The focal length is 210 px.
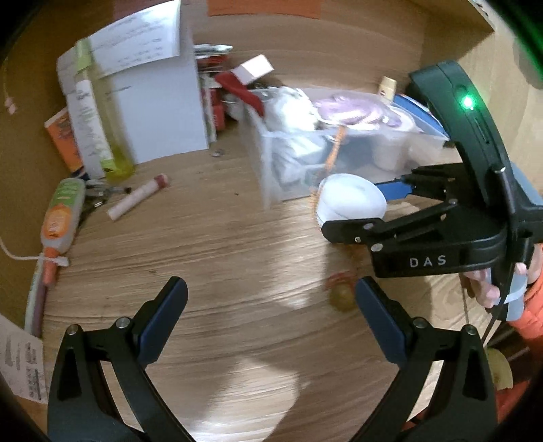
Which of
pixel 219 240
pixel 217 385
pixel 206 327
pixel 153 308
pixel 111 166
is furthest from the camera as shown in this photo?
pixel 111 166

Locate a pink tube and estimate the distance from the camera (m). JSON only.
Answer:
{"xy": [136, 197], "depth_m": 0.200}

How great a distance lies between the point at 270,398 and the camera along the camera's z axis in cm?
9.4

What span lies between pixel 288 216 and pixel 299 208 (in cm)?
1.5

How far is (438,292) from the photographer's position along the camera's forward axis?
0.134 metres

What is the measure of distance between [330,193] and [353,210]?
0.025 metres

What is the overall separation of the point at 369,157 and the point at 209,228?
170 mm

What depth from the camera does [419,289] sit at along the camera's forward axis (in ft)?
0.456

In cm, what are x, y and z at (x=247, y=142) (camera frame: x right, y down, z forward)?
(-3.0, -10.0, 25.4)

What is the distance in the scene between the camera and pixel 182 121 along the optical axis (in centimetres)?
24.3

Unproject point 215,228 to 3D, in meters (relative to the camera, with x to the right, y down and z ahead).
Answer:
(-0.051, 0.007, 0.185)

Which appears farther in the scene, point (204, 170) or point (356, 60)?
point (356, 60)

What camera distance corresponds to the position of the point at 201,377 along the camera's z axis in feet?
0.334

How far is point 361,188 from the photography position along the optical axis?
17.5 centimetres

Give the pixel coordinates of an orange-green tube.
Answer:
(63, 218)

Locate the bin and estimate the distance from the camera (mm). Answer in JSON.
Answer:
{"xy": [272, 160], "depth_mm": 159}

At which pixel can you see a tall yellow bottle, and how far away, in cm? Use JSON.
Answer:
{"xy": [105, 126], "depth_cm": 18.4}

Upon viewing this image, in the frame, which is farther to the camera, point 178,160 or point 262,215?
point 178,160

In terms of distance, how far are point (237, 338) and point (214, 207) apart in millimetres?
126

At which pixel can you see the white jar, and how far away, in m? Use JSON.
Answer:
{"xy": [351, 201], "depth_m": 0.165}

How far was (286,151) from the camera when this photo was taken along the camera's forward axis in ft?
0.514

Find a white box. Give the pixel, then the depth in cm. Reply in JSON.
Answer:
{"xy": [153, 102], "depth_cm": 21.0}

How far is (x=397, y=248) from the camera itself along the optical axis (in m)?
0.096
